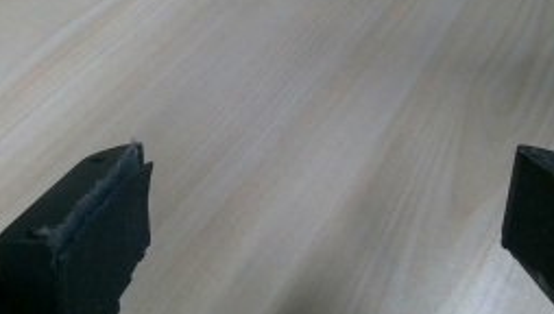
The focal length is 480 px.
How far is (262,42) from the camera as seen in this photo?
0.190 meters

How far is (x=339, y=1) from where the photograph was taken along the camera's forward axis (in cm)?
20.7

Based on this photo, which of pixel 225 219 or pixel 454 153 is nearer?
pixel 225 219

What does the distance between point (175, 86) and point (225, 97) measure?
0.019 metres

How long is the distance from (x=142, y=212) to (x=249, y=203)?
0.204ft

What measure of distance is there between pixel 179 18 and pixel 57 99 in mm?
57

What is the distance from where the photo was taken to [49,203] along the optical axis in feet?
0.241

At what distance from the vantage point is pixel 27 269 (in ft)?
0.214

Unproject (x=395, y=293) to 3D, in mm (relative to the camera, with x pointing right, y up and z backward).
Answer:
(37, -42, -146)

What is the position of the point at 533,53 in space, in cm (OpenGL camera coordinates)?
(11.4, 4.6, -20.6)

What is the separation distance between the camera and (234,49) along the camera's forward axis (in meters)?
0.186

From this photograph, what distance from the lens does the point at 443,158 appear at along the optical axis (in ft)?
0.567

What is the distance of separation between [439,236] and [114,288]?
0.363 ft

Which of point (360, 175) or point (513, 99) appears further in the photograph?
point (513, 99)

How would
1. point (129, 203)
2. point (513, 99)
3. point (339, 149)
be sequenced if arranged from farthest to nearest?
point (513, 99), point (339, 149), point (129, 203)

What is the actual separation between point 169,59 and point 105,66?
0.023m

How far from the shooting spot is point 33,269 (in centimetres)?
6.5

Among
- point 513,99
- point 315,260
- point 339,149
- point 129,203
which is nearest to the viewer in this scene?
point 129,203

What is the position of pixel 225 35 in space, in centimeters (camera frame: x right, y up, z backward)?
(-2.0, 4.8, -18.8)

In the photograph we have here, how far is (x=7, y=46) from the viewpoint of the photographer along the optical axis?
173 mm

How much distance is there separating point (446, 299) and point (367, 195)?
4.1cm

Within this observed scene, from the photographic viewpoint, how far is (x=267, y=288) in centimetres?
14.2

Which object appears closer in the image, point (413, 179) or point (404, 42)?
point (413, 179)
